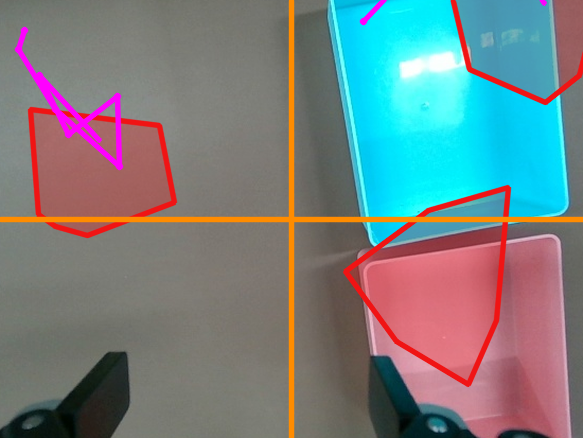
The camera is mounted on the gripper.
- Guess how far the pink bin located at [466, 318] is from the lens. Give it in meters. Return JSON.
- {"value_m": 0.611}
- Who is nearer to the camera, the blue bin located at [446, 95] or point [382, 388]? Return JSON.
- {"value": "point [382, 388]"}
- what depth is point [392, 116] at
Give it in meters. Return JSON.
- {"value_m": 0.563}
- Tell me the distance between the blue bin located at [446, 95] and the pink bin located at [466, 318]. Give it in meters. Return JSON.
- {"value_m": 0.322}
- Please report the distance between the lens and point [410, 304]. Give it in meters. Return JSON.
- {"value_m": 0.606}
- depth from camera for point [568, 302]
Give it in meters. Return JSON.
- {"value_m": 0.606}
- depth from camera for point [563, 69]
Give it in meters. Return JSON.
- {"value_m": 0.554}
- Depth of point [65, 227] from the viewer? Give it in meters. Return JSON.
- {"value_m": 0.581}
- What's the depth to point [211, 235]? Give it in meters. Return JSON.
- {"value_m": 0.586}
